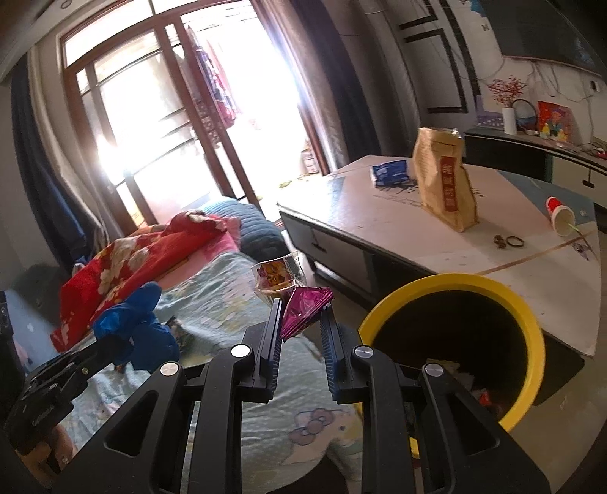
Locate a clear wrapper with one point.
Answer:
[279, 277]

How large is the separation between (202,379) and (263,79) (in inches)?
103.53

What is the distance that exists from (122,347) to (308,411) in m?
0.176

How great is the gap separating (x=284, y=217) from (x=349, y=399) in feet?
3.552

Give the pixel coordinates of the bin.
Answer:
(531, 323)

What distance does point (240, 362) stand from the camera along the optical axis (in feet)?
0.243

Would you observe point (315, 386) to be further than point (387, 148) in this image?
No

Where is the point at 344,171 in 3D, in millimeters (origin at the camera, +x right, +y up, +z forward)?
(237, 434, 1227)

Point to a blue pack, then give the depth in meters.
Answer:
(390, 171), 0.862 meters

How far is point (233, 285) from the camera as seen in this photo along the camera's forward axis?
0.411 m

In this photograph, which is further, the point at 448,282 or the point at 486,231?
the point at 486,231

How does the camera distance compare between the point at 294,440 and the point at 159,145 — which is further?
the point at 159,145

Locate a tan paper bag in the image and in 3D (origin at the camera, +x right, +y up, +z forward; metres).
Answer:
[444,182], at (0.343, 0.161, 0.470)

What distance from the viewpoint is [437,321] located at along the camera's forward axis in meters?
0.334

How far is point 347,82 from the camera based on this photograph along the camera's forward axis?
59.00 inches

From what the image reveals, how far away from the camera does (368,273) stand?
0.721 m

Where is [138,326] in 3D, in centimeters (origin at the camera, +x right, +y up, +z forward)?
(-11.4, -5.3, 12.6)

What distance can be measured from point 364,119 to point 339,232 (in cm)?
147.6

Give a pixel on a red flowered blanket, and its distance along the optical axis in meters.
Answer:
[128,258], 0.647 meters

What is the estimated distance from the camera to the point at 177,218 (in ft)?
2.280

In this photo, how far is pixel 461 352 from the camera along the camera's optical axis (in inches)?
13.00

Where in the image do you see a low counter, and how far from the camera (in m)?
(379, 224), 0.672 m

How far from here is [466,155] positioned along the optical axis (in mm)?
1303
